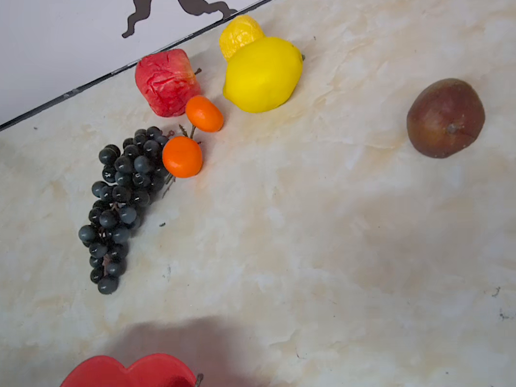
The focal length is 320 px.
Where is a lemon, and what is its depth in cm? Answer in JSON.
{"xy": [265, 65], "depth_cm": 31.5}
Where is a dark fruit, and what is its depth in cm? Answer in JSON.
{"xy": [446, 117], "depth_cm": 22.8}
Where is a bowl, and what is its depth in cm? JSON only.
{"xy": [156, 373], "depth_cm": 24.5}
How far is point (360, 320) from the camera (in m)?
0.24
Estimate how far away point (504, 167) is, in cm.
24.0
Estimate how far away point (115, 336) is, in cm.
33.5
